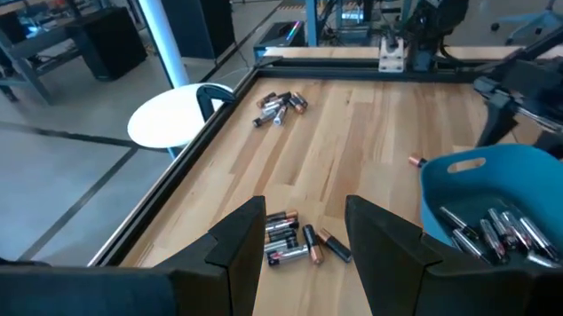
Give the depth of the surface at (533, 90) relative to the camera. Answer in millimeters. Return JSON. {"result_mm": 307}
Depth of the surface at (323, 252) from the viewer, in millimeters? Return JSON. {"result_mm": 342}
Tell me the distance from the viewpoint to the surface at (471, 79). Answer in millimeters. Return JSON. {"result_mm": 564}
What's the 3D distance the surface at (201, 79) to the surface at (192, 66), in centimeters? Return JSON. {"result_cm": 39.1}
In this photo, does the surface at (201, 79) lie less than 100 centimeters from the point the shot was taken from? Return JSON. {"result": false}
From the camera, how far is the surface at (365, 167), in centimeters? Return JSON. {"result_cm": 43.8}
